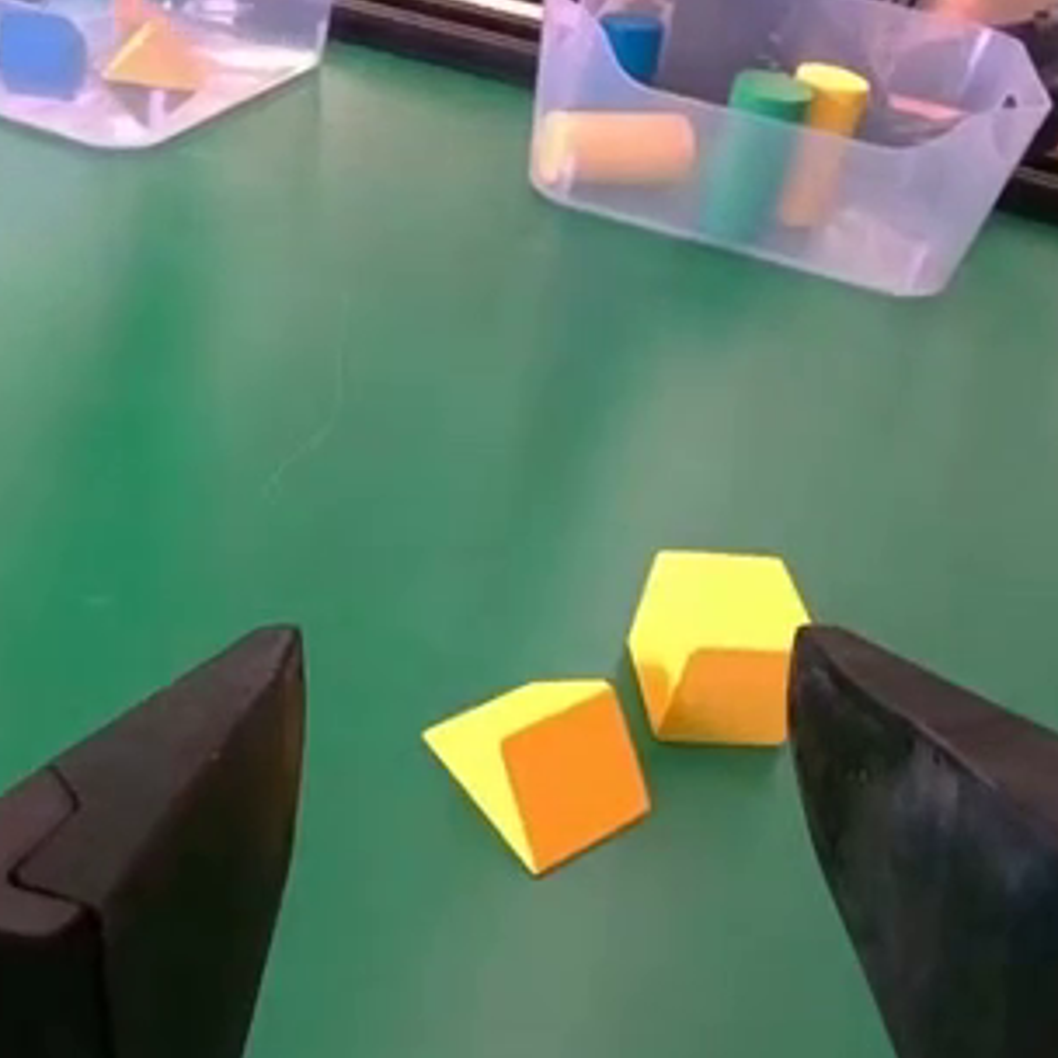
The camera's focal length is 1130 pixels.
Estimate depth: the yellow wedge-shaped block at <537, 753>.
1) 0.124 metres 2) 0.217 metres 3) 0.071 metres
2)
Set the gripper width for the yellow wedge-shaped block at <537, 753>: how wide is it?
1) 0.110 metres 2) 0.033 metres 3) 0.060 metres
2)
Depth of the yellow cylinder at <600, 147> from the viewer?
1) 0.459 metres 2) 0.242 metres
1)
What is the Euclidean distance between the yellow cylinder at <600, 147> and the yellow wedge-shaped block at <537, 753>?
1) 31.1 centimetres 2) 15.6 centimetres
1)
